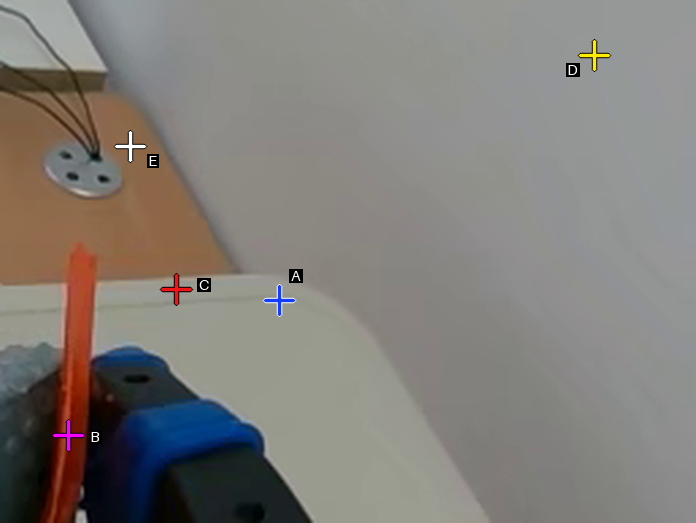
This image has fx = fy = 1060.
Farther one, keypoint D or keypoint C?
keypoint D
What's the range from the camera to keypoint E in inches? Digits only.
39.7
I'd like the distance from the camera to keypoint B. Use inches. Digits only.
4.5
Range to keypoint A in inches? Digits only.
23.3
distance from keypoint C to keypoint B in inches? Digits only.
17.7
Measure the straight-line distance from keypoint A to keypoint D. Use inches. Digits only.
9.5
